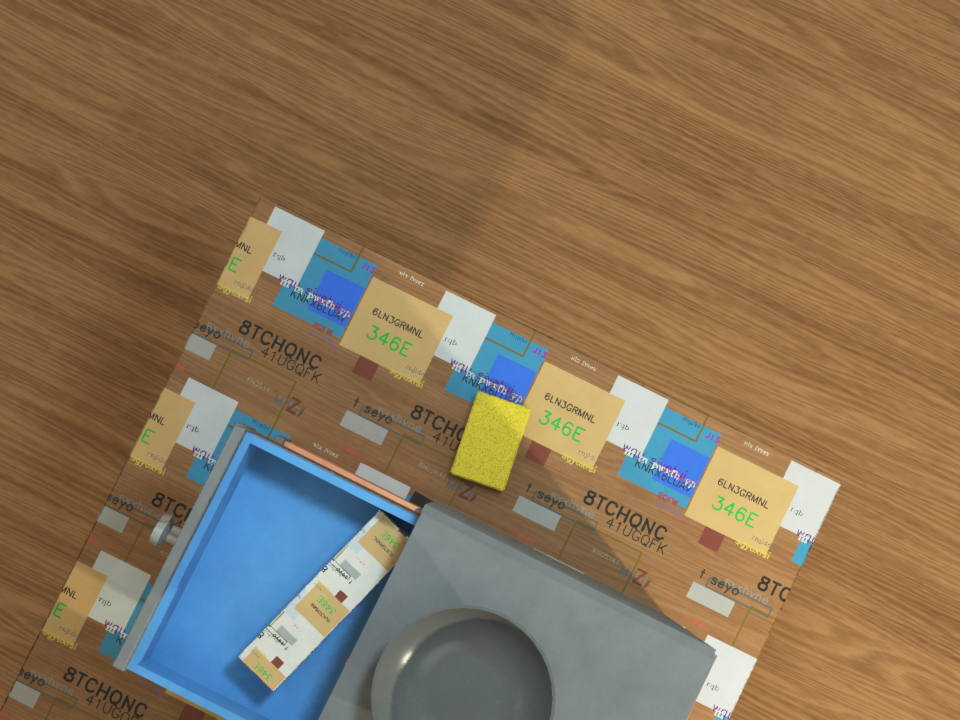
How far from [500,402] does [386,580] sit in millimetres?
429

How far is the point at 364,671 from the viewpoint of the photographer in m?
1.731

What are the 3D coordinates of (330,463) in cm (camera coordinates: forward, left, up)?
(214.6, 17.7, -12.3)

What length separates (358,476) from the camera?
2.182 metres

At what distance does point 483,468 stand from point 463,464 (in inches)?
0.97

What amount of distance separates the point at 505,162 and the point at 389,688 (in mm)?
1400

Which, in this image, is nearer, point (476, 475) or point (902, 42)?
point (476, 475)

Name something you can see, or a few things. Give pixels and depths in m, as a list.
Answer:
- box (326, 601): 1.788 m

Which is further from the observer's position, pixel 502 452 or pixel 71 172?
pixel 71 172

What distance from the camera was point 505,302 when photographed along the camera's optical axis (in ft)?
9.627

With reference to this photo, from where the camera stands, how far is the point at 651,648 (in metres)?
1.733

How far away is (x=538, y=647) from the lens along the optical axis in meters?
1.689

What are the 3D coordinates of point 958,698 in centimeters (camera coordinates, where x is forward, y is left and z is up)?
(289.0, -76.4, -54.0)

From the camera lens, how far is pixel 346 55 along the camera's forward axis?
9.720 ft

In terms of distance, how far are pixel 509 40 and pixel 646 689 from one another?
4.908 feet

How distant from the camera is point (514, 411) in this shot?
220.2 cm

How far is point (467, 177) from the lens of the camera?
116.09 inches
